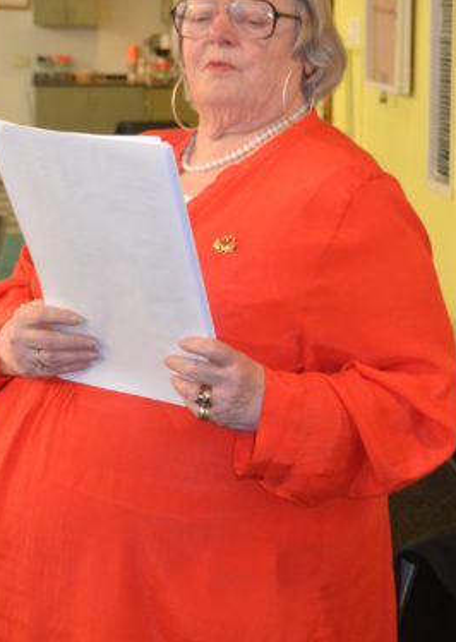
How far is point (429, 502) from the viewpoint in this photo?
15.5 ft

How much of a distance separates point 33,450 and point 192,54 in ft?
1.87

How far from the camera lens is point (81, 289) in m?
1.61

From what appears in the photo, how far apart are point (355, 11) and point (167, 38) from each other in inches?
251

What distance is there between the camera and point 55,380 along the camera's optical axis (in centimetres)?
170

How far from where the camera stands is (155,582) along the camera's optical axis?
1597 mm

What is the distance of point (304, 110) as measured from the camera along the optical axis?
1.76 meters

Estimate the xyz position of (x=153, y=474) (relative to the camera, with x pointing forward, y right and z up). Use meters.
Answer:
(1.60, -0.09, -0.19)

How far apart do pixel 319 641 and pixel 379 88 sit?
5.08 meters

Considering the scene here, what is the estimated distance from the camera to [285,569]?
63.3 inches

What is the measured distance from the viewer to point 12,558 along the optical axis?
1.69 meters

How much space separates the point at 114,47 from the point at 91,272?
42.6ft

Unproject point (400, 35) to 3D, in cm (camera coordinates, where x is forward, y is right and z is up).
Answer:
(589, 78, 128)

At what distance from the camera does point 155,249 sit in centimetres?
145

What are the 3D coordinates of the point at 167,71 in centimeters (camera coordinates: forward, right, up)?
(1345, -62, 256)

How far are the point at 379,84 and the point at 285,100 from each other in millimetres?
4725

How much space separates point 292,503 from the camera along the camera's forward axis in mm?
1615

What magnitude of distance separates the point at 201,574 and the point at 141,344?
11.5 inches
